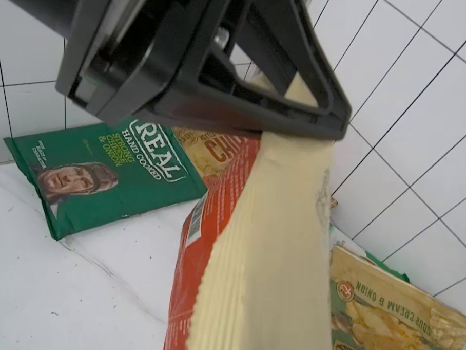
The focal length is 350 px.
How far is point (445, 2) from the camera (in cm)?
44.0
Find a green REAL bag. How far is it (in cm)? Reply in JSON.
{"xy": [103, 174], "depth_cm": 52.3}
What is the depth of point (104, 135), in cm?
60.0
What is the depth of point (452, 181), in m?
0.48
